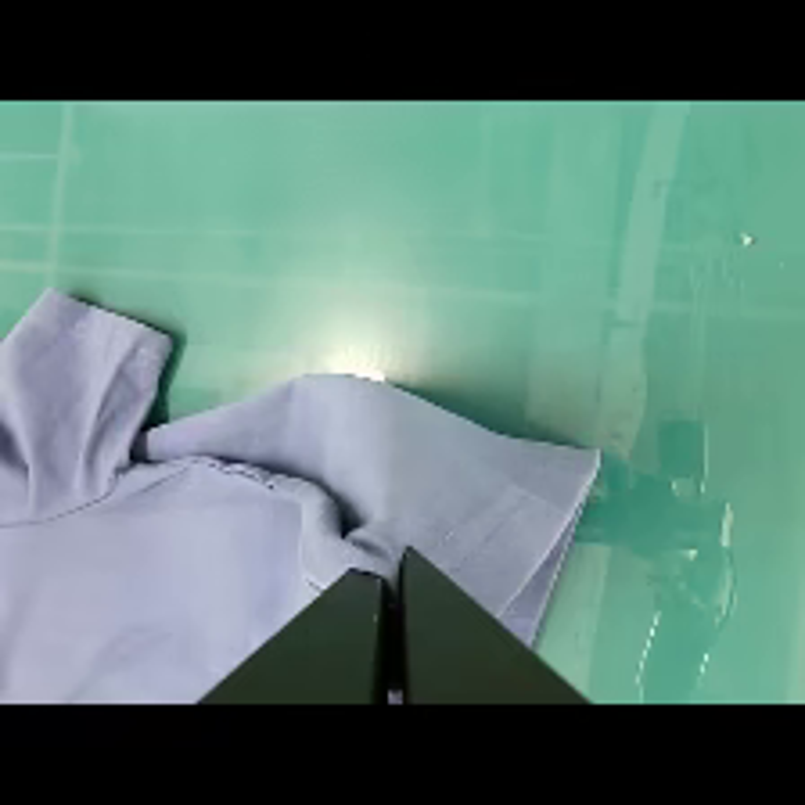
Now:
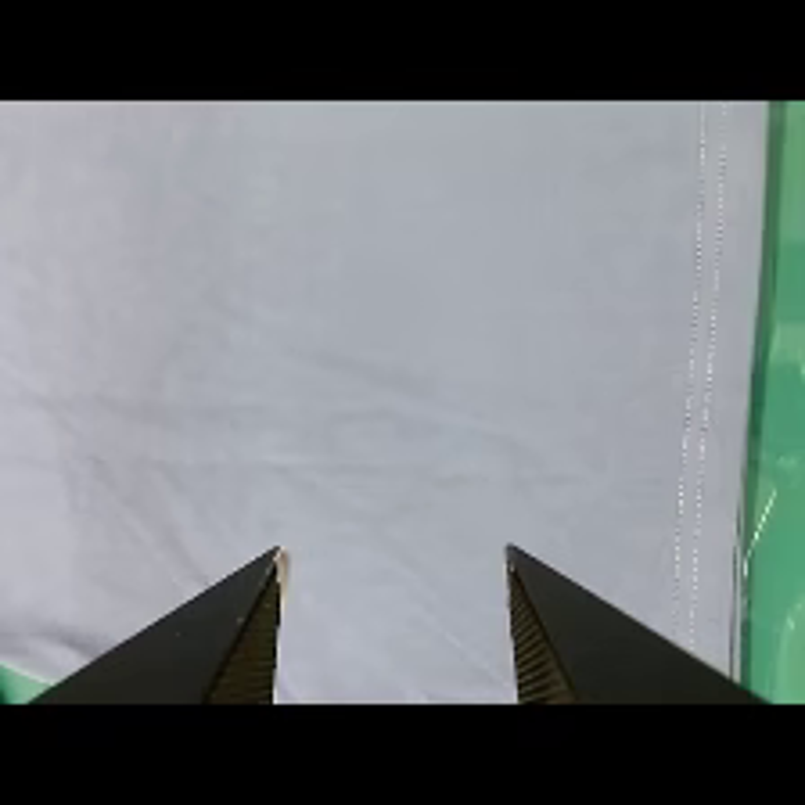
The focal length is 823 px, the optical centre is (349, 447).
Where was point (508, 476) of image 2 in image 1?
hidden
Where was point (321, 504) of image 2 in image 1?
hidden
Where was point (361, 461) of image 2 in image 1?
hidden
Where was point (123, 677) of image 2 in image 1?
on the gripper
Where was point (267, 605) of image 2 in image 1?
on the gripper
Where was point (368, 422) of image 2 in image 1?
hidden
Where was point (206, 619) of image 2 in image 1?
on the gripper
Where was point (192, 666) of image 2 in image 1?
on the gripper
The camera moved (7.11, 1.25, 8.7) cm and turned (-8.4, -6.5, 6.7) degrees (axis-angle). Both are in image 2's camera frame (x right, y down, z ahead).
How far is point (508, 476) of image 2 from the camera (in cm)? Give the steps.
Same point in image 1: hidden, so can't triangulate
Depth ≈ 34.5 cm
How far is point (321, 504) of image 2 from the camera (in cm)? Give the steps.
Same point in image 1: hidden, so can't triangulate
Depth ≈ 38.4 cm
